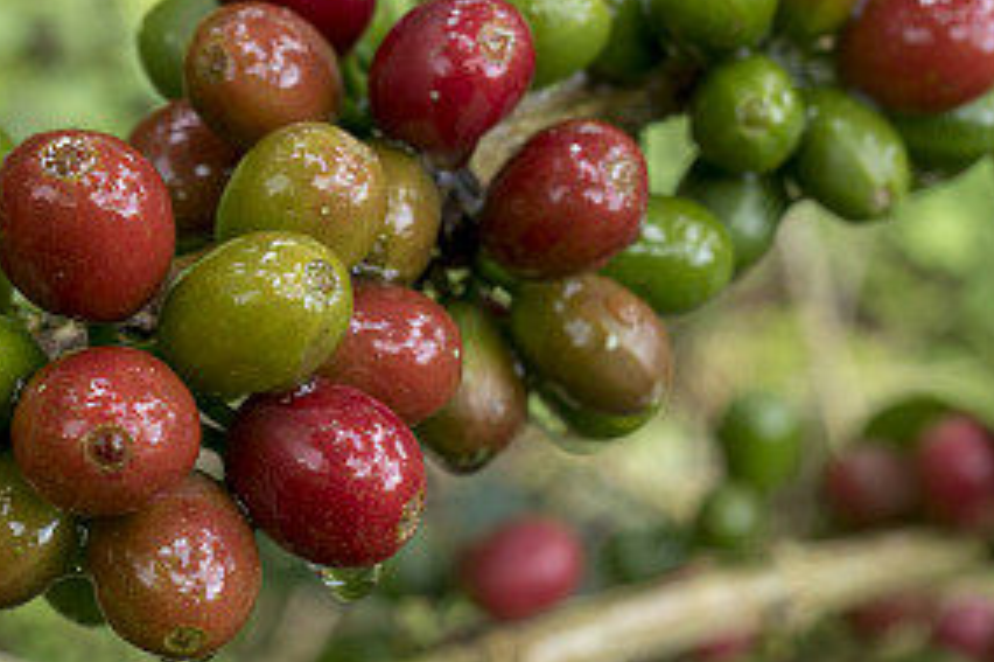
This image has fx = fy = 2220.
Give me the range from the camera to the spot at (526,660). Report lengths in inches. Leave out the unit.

9.7

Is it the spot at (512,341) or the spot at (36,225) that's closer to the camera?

spot at (36,225)

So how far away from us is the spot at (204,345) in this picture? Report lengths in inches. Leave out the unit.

6.3

